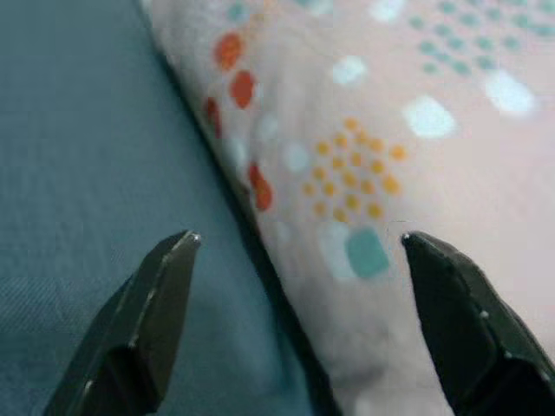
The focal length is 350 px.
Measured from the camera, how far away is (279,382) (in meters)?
0.183

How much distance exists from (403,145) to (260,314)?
0.123 metres

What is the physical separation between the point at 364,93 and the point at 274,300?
0.135m

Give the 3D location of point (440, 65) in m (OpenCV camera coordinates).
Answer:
(0.087, -0.076, 0.192)

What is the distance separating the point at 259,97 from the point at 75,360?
0.193m

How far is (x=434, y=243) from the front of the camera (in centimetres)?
9.9

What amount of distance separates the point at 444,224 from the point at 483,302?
9.7 cm

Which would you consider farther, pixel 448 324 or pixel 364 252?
pixel 364 252

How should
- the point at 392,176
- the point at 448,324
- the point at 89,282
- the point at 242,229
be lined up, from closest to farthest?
the point at 448,324 < the point at 89,282 < the point at 392,176 < the point at 242,229

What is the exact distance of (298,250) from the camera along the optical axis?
0.676 ft

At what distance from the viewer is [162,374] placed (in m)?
0.080

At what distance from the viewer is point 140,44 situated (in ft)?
0.988

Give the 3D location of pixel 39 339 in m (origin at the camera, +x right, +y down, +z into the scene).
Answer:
(-0.075, 0.042, 0.110)

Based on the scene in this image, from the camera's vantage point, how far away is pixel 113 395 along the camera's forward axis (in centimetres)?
6.9

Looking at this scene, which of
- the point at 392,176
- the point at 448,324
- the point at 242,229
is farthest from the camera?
the point at 242,229

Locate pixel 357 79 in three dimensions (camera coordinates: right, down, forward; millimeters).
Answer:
(44, -71, 200)

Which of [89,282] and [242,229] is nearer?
[89,282]

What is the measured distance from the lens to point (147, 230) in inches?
7.11

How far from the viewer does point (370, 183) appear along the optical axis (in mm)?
179

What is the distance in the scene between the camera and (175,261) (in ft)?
0.297

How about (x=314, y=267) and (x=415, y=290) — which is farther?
(x=314, y=267)

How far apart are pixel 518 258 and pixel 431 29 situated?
134 mm
